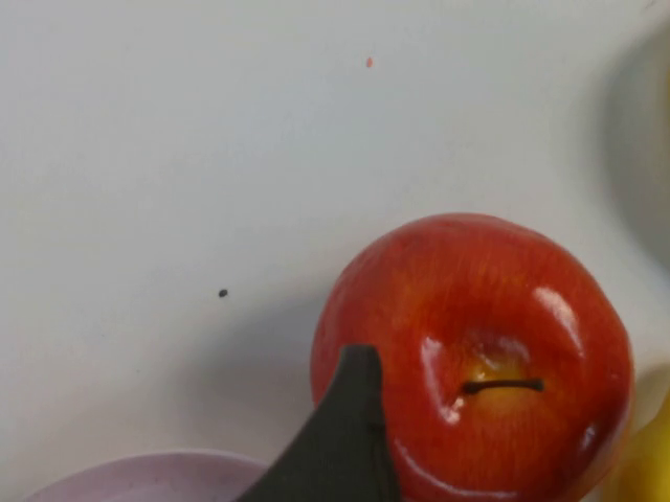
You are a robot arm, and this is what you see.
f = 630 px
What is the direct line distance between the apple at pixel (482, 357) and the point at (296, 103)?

approx. 14.2 cm

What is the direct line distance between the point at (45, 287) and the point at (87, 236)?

approx. 2.4 cm

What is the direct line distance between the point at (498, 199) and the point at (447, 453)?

approx. 12.5 cm

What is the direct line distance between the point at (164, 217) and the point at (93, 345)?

approx. 5.4 cm

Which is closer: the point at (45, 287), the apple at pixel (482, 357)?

the apple at pixel (482, 357)

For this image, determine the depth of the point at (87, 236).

approx. 24.2 cm

